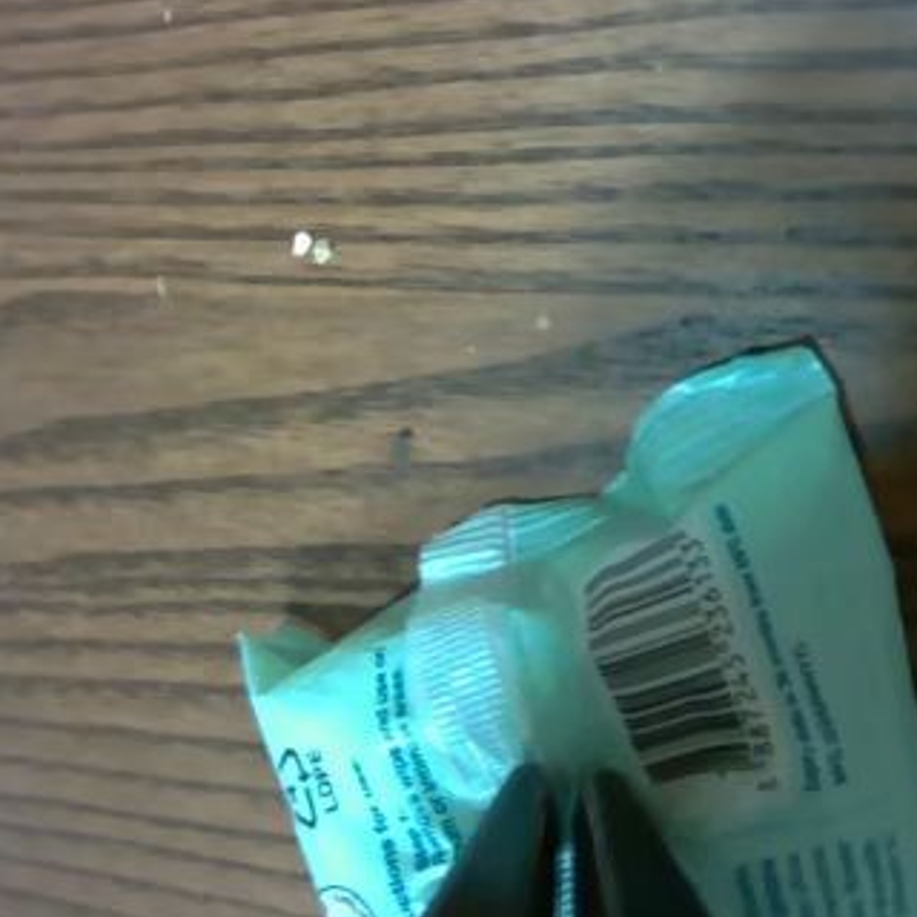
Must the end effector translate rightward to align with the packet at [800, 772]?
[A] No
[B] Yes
[B]
